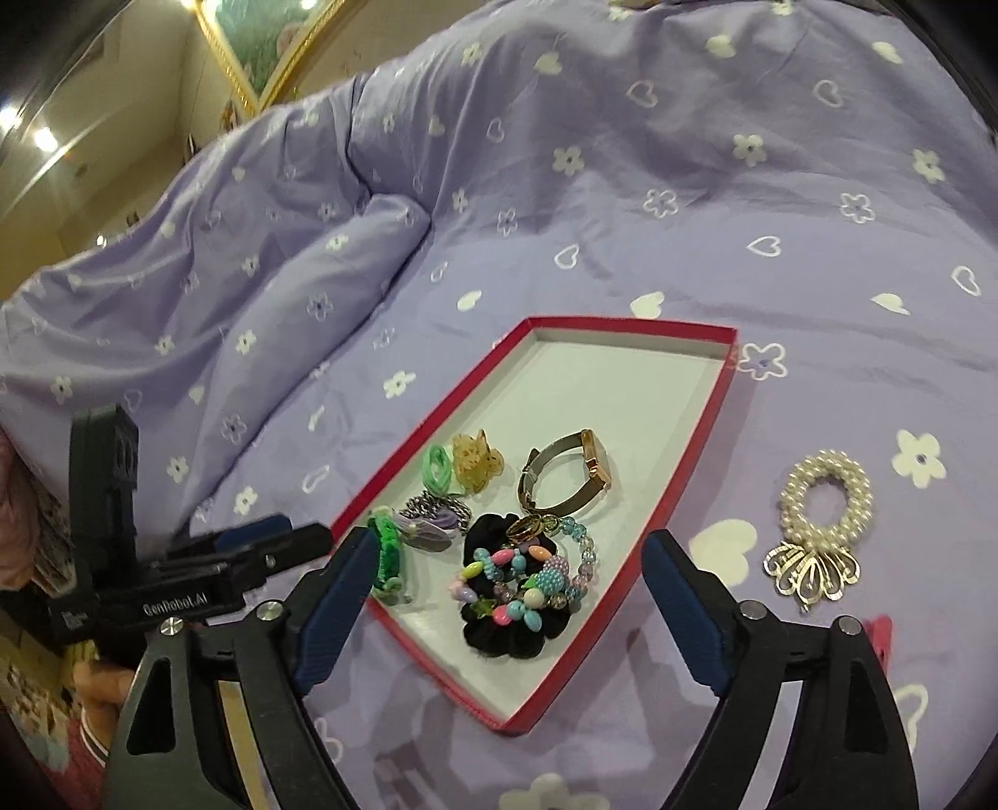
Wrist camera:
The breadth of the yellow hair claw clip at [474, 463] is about 3 cm.
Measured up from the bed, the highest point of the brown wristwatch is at 2 cm.
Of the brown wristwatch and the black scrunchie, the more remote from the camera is the brown wristwatch.
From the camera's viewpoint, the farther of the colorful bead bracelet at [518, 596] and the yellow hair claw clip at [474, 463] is the yellow hair claw clip.
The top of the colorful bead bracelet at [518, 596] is 3 cm above the bed.
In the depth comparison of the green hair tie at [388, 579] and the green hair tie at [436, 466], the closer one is the green hair tie at [388, 579].
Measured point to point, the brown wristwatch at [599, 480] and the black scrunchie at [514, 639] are 10 cm apart.
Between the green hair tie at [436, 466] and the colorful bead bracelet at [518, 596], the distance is 14 cm.
